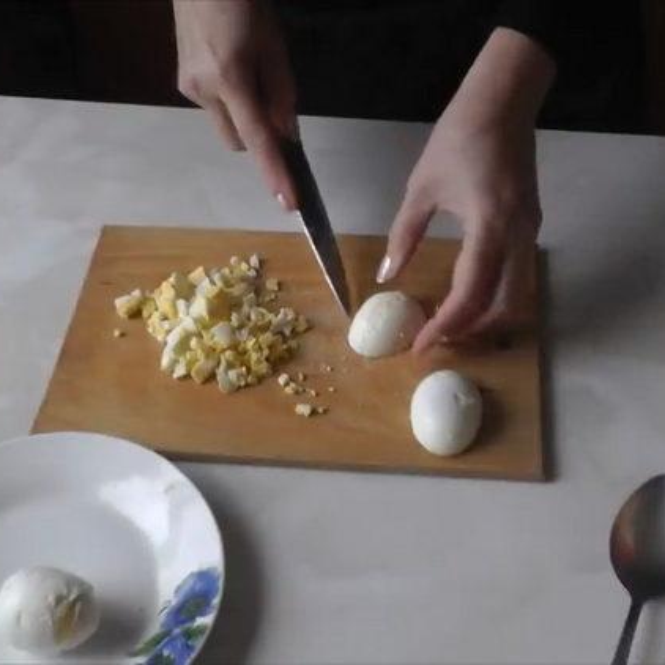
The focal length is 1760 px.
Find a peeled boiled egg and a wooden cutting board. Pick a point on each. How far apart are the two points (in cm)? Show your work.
Peeled boiled egg: pixel (44, 610), depth ≈ 85.5 cm
Wooden cutting board: pixel (265, 412), depth ≈ 97.5 cm
Gap in the image plane ≈ 13.7 cm
Depth gap = 97.5 − 85.5 = 12.0 cm
Distance = √(gap in the image plane² + depth gap²) = √(13.7² + 12.0²) = 18.2 cm
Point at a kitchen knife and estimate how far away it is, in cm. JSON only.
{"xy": [315, 221], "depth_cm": 104.3}
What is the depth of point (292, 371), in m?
1.00
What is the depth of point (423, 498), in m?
0.93
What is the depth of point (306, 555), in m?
0.91
